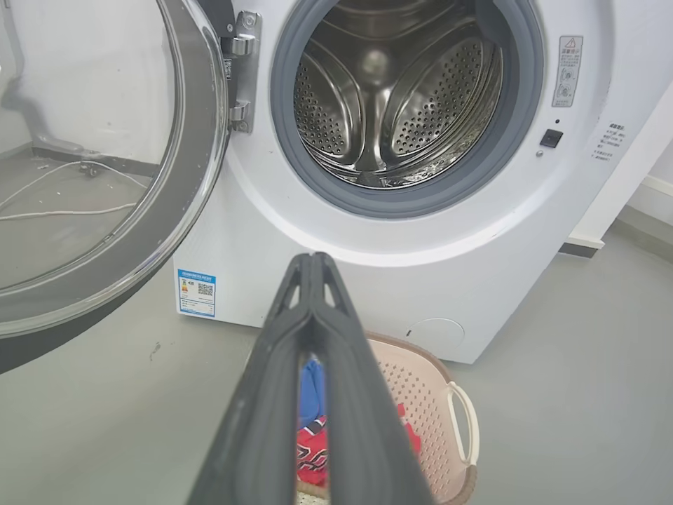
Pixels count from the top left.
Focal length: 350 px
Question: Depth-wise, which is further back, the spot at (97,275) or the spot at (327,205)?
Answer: The spot at (327,205)

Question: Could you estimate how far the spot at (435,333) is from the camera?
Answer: 67.0cm

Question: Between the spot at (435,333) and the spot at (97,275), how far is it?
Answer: 56.4cm

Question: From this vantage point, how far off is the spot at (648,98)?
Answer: 41.4cm

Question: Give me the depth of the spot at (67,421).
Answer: 49.4cm

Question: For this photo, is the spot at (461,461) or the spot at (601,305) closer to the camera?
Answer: The spot at (461,461)

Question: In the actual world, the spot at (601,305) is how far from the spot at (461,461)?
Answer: 88.8cm

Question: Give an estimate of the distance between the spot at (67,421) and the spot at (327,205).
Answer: 51.6cm

